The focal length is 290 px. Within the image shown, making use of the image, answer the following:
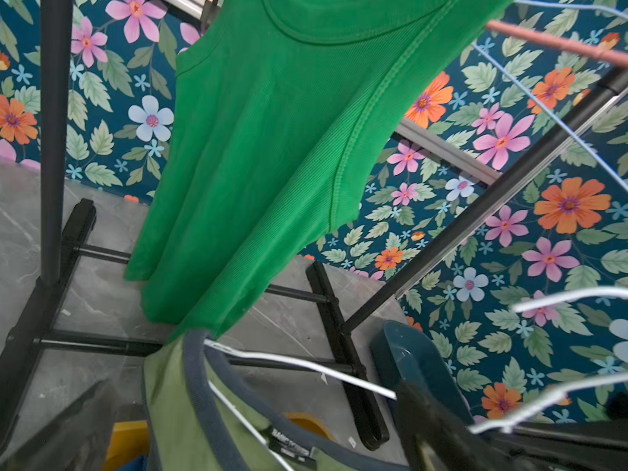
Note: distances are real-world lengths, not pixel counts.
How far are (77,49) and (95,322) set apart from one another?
43.7 centimetres

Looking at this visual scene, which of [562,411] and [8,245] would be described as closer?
[8,245]

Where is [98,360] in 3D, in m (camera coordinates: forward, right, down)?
(0.358, -0.302, 0.165)

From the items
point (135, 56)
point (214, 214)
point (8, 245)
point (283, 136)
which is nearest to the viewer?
point (283, 136)

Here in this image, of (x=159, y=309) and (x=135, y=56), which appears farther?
(x=135, y=56)

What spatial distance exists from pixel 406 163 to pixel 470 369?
0.518 m

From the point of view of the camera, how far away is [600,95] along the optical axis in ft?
1.347

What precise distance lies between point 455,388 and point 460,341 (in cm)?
18.9

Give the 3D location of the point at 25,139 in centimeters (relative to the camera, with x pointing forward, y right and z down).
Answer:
(47.2, -57.0, -17.9)

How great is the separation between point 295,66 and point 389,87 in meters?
0.094

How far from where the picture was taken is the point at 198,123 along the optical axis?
322 millimetres

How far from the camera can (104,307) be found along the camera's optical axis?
408mm

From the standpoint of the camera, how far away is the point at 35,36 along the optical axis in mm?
395

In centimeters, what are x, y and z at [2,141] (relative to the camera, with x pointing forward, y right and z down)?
(46.2, -61.2, -17.4)

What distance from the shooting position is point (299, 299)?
2.291 feet

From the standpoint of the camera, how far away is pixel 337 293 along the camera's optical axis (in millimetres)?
809

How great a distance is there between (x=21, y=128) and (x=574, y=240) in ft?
3.775

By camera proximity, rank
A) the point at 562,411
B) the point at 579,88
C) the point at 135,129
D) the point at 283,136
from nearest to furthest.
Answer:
the point at 283,136, the point at 135,129, the point at 562,411, the point at 579,88

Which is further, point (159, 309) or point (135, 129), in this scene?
point (135, 129)

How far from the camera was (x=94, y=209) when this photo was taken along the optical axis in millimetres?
484

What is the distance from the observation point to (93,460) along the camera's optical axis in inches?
2.82

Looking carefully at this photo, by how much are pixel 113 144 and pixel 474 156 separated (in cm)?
83.2

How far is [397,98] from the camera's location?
0.705 feet
